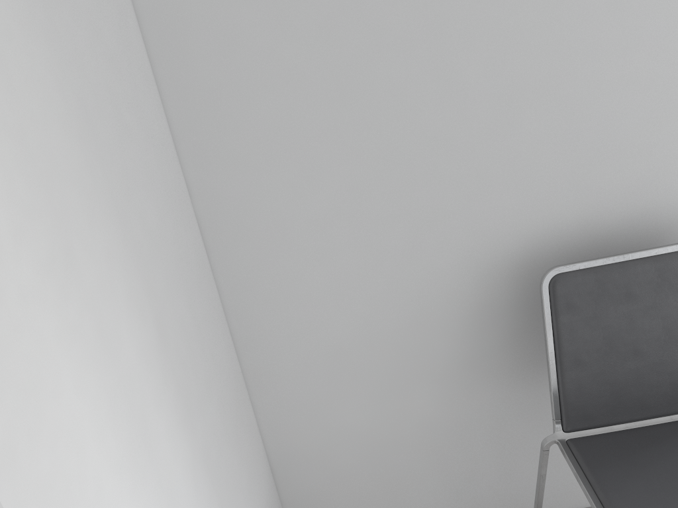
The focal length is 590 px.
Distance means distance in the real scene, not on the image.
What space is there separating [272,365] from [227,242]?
33cm

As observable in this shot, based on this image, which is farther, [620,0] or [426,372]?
[426,372]

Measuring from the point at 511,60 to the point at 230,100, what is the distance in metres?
0.57

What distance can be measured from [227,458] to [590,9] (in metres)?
1.14

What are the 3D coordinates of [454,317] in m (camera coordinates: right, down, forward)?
(0.27, 0.16, 1.39)

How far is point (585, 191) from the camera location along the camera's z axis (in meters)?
1.29

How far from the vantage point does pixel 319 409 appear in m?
1.47

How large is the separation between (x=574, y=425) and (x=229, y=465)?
2.42 ft

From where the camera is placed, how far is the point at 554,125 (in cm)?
123

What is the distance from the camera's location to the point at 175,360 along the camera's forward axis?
3.21 ft

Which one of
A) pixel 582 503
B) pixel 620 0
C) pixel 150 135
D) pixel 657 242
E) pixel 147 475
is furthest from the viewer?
pixel 582 503

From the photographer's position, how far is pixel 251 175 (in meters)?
1.25

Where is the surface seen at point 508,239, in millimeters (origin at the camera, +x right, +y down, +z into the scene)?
(383, -29, 1322)

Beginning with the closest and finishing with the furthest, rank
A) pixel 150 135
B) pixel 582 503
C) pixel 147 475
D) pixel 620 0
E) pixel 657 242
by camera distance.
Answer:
pixel 147 475 → pixel 150 135 → pixel 620 0 → pixel 657 242 → pixel 582 503

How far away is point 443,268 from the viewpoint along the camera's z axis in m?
1.34

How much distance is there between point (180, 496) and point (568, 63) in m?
1.07

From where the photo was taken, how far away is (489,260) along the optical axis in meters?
1.34

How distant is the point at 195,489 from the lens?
0.96 m

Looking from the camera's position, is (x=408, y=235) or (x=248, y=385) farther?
(x=248, y=385)

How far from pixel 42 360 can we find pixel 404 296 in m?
0.89

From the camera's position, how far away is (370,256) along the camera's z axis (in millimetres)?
1326

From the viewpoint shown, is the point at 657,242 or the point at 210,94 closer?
the point at 210,94

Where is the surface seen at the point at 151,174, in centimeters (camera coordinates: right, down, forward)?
(-33, -14, 104)
